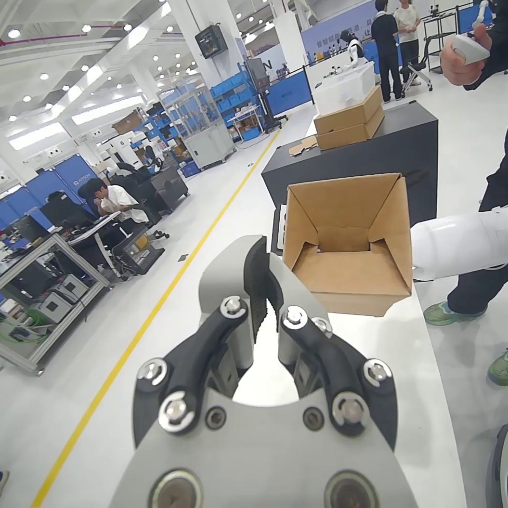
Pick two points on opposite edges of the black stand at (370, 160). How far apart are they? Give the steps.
Physical span ≈ 74.0 cm
Endpoints: (270, 158), (437, 162)
Span in the image = √((437 - 270)² + (162 - 158)²) = 167 px
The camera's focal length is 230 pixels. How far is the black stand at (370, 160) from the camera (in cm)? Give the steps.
Depth = focal length × physical span / span in the image = 230 × 74.0 / 167 = 101.9 cm
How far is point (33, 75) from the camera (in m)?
4.452
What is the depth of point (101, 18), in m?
4.210
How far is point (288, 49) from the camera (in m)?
5.696
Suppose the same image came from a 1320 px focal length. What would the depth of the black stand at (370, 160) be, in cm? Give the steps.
Depth = focal length × physical span / span in the image = 1320 × 74.0 / 167 = 584.9 cm
